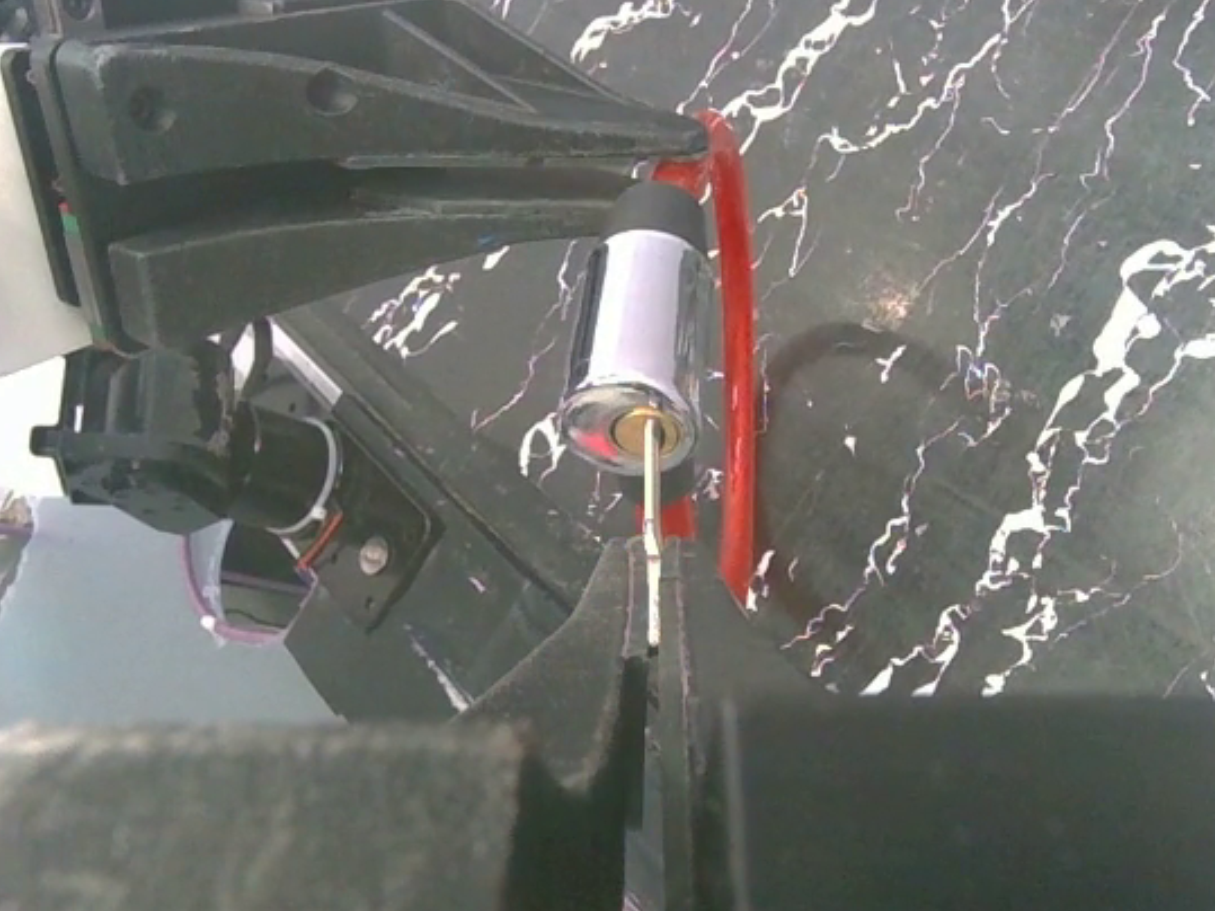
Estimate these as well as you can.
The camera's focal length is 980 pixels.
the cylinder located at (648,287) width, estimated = 0.022 m
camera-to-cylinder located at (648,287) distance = 0.167 m
